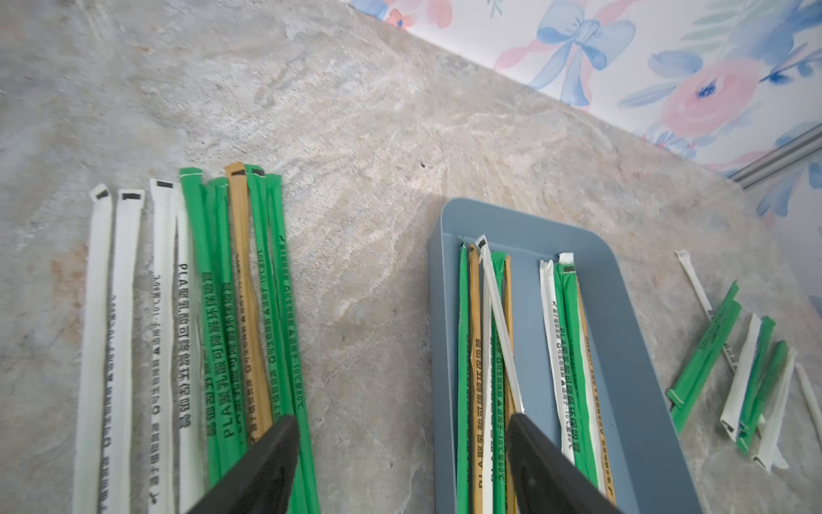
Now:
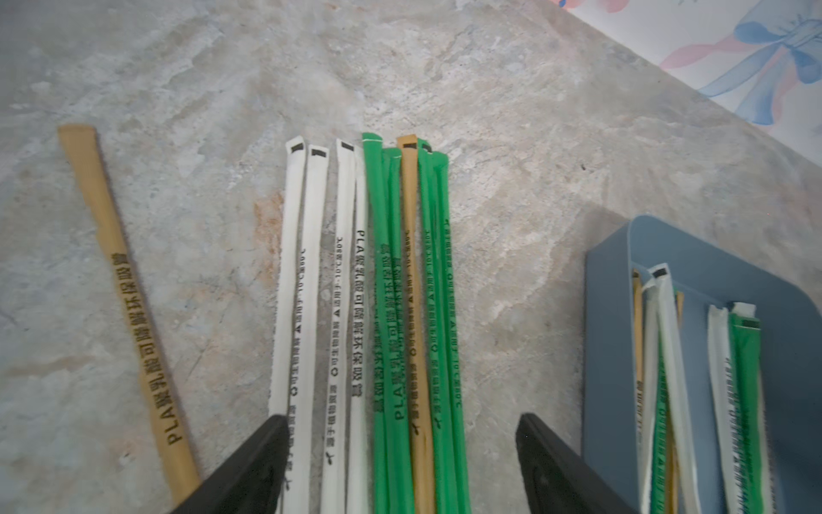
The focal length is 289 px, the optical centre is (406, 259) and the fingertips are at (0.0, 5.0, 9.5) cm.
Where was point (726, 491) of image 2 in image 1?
[558, 410]
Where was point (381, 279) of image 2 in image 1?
[204, 307]
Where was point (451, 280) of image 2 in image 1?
[288, 292]
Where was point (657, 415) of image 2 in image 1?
[494, 364]
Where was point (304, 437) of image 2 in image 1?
[121, 485]
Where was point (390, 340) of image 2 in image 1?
[215, 363]
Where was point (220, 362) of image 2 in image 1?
[12, 436]
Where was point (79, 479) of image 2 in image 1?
out of view
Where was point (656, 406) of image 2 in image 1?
[493, 356]
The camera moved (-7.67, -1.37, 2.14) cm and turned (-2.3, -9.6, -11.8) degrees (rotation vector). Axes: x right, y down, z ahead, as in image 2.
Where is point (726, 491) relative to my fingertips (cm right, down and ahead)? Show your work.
Match in image 1: (558, 410)
Lens distortion: small
Without the rotation = (558, 410) rotated by (2.3, 9.6, 11.8) degrees = (584, 445)
Disparity in x = 584 - 726 = -142 px
Pixels from centre = 584 - 406 = 178 px
Depth = (focal length * move right - pixels from centre * move ahead) / disparity = (289 * (-7.67) - 178 * 2.14) / (-142) = (-2216.63 - 380.92) / (-142) = -2597.55 / (-142) = 18.3 cm
Right of the camera ≈ 20.5 cm
Down from the camera ≈ 13.8 cm
From the fingertips = (right, down, depth) - fingertips = (20.5, 13.8, 18.3) - (0.0, 5.0, 9.5) = (20.5, 8.8, 8.8) cm
Between the fingers? no
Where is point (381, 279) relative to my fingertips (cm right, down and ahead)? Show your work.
Match in image 1: (204, 307)
Lens distortion: small
Without the rotation = (204, 307) rotated by (2.3, 9.6, 11.8) degrees = (266, 258)
Disparity in x = 266 - 381 = -115 px
Pixels from centre = 266 - 406 = -140 px
Depth = (focal length * move right - pixels from centre * move ahead) / disparity = (289 * (-7.67) - (-140) * 2.14) / (-115) = (-2216.63 - (-299.6)) / (-115) = -1917.03 / (-115) = 16.7 cm
Right of the camera = (x - centre x) * depth / focal length = (381 - 406) * 16.7 / 289 = -1.4 cm
Down from the camera = (y - centre y) * depth / focal length = (279 - 259) * 16.7 / 289 = 1.2 cm
From the fingertips = (right, down, depth) - fingertips = (-1.4, 1.2, 16.7) - (0.0, 5.0, 9.5) = (-1.4, -3.8, 7.2) cm
Between the fingers? no
